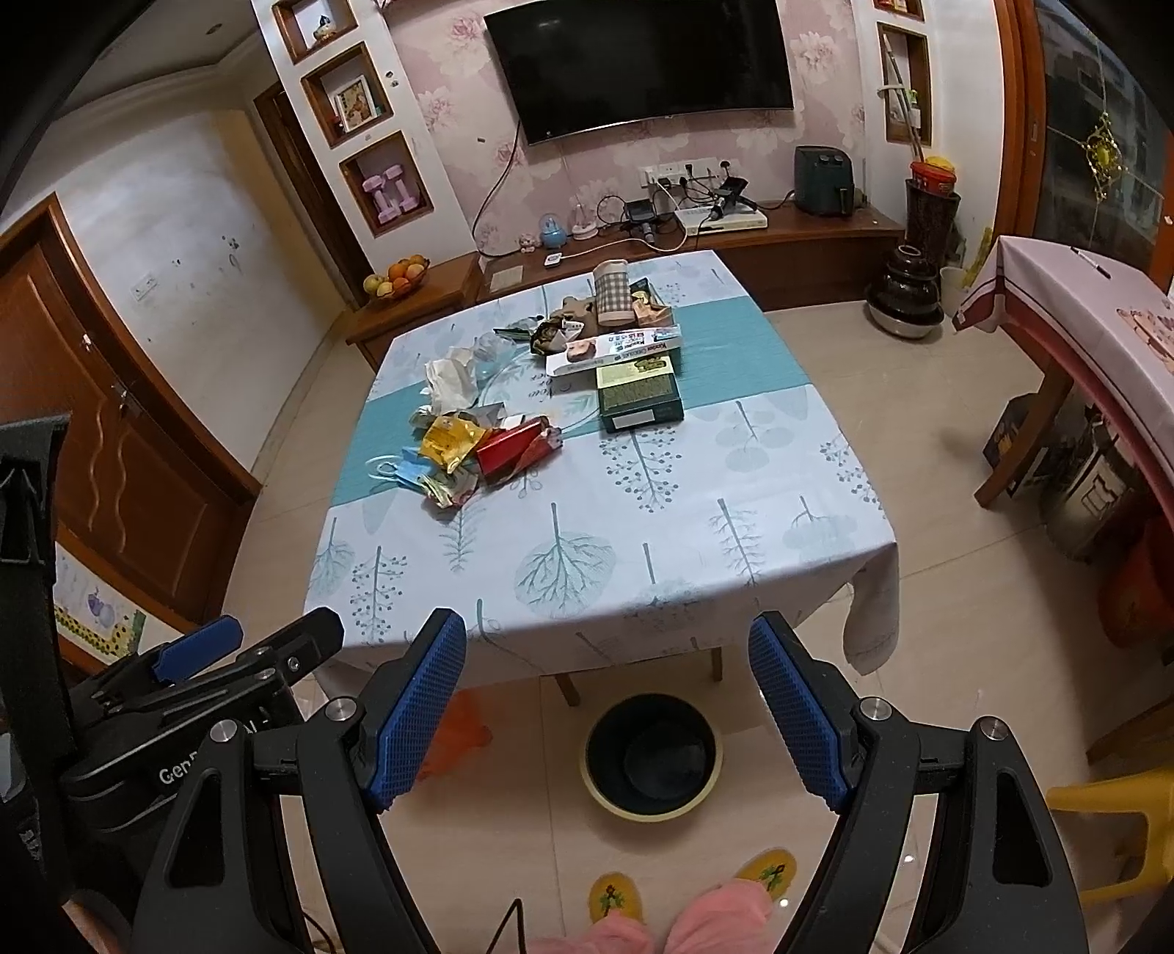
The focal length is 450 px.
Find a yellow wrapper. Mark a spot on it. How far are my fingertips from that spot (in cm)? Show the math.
Where the fingertips would meet: at (609, 630), depth ≈ 12.9 cm
Yellow wrapper: at (452, 439), depth ≈ 49.1 cm
Forward = object depth - fingertip depth = 49.1 - 12.9 = 36.2 cm
Right of the fingertips ≈ -17.6 cm
Down from the fingertips ≈ -11.2 cm
Distance = √(forward² + right² + down²) = √(36.2² + (-17.6)² + (-11.2)²) = 41.8 cm
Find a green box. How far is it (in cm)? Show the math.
Position in the image: (639, 393)
Opposite edges: (599, 400), (677, 385)
Size in the image = √((677 - 599)² + (400 - 385)²) = 79 px
True size ≈ 8.9 cm
Distance from the camera = focal length · true size / size in the image = 450 · 8.9 / 79 = 50.7 cm
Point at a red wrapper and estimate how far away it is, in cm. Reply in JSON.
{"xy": [512, 446], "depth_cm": 47.8}
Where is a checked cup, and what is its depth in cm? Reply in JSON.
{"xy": [611, 294], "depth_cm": 57.7}
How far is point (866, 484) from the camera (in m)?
0.401
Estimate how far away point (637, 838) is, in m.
0.773
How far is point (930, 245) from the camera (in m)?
1.377
